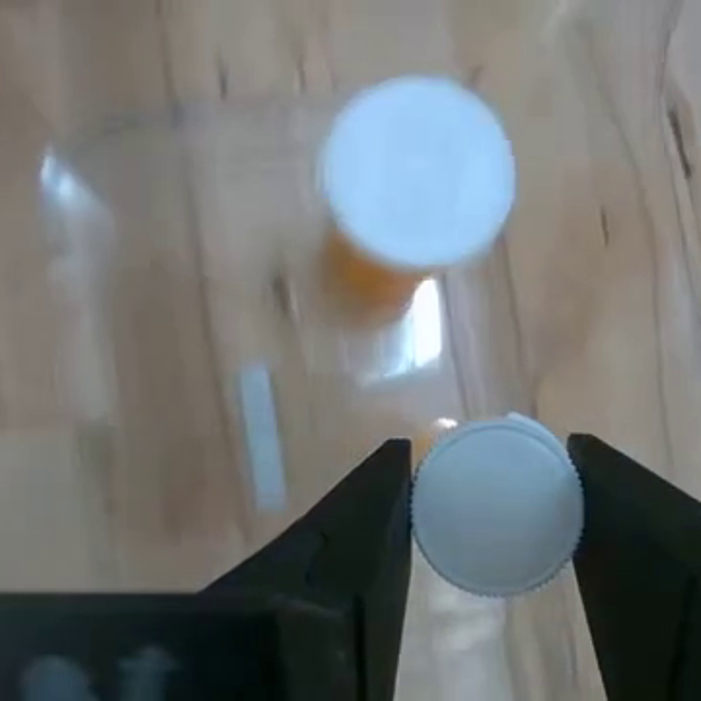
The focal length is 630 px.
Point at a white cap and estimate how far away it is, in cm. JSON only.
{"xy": [419, 166], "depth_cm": 14.5}
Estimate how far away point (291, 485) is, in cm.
20.8
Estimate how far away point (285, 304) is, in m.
0.21
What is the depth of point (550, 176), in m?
0.24
